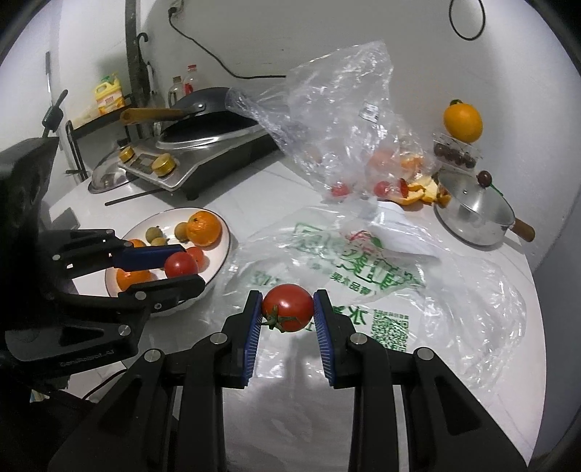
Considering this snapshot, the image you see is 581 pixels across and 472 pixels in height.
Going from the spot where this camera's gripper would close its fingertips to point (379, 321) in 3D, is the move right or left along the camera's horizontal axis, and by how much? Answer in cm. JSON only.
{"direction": "right", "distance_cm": 9.3}

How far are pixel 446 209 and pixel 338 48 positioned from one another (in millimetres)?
499

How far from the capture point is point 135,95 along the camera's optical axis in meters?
0.75

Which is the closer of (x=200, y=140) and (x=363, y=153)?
(x=363, y=153)

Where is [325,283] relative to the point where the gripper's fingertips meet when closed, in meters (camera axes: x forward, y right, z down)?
(0.114, 0.041, 0.014)

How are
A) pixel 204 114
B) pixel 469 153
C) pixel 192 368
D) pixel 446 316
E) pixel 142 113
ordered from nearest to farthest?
pixel 192 368 < pixel 446 316 < pixel 142 113 < pixel 469 153 < pixel 204 114

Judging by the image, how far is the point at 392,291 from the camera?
0.23 meters

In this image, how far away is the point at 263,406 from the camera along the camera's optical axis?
0.14 m

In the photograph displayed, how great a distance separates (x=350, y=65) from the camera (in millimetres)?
263

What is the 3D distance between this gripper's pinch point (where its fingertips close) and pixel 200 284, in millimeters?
63

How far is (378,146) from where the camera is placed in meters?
0.32

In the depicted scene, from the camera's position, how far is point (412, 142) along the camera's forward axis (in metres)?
0.37

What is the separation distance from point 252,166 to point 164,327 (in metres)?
0.38

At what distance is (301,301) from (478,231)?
32.3 cm

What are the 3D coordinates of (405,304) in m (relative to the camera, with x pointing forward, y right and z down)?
(0.214, 0.130, 0.074)

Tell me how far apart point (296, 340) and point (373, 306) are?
3.50 inches

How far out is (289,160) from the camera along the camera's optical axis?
19.52 inches

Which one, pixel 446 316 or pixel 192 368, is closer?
pixel 192 368

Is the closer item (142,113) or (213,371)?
(213,371)

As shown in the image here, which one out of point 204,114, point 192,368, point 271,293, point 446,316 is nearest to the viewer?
point 192,368

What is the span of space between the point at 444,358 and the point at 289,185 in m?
0.37

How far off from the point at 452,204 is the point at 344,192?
0.604ft

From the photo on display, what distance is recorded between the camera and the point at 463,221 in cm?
26.8

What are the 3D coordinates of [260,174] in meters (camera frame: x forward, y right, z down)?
(0.445, -0.055, -0.128)

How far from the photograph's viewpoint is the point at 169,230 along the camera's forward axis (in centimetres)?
29.9

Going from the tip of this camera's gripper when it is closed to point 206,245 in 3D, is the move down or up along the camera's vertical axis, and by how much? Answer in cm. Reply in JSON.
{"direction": "up", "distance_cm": 2.6}

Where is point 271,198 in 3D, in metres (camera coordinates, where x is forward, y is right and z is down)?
(0.375, -0.026, -0.065)
